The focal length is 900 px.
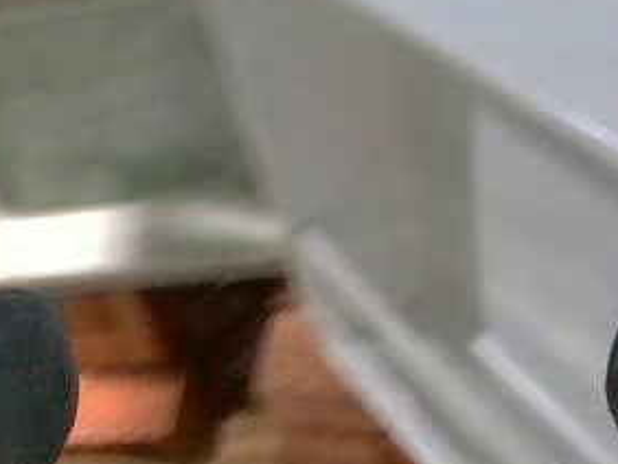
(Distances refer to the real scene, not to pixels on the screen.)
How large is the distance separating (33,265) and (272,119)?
42.2 cm

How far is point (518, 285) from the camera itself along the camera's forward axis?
0.508 meters

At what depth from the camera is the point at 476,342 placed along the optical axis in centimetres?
57.1

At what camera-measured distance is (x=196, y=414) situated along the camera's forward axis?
940mm

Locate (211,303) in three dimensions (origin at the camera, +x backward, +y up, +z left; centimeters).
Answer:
(-100.1, -8.0, 10.9)

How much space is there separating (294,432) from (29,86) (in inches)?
15.19

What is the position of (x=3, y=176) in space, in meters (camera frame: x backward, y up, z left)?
(-0.863, 0.053, 0.294)

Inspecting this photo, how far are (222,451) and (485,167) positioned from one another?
0.561 m

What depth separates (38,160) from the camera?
848 millimetres

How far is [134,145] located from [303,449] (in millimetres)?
320

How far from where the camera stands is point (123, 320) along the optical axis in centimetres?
90.2

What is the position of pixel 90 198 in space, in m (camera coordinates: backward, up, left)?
(-0.876, 0.033, 0.213)

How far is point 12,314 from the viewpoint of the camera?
86 millimetres

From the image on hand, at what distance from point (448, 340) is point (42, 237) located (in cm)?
45.0

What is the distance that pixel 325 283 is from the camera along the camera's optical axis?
60.3 cm

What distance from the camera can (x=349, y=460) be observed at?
0.811 m

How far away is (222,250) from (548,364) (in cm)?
37.4

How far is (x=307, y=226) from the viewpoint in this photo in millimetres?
577
